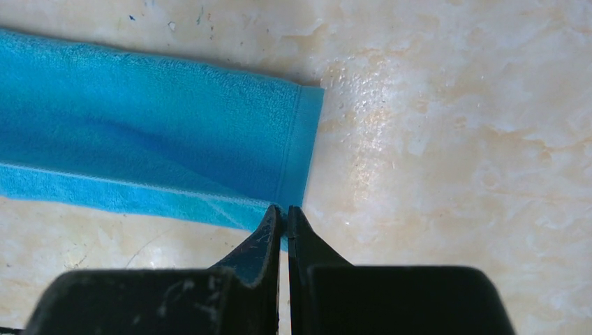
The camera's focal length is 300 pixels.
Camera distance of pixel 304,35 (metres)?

Pixel 304,35 sits about 0.186 metres away.

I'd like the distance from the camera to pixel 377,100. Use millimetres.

198 millimetres from the camera.

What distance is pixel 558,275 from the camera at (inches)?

Maybe 9.4 inches.

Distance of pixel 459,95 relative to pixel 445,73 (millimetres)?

Close to 18 millimetres.

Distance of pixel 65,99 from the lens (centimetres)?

Looks like 20.4 centimetres.

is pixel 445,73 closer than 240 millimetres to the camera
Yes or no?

Yes

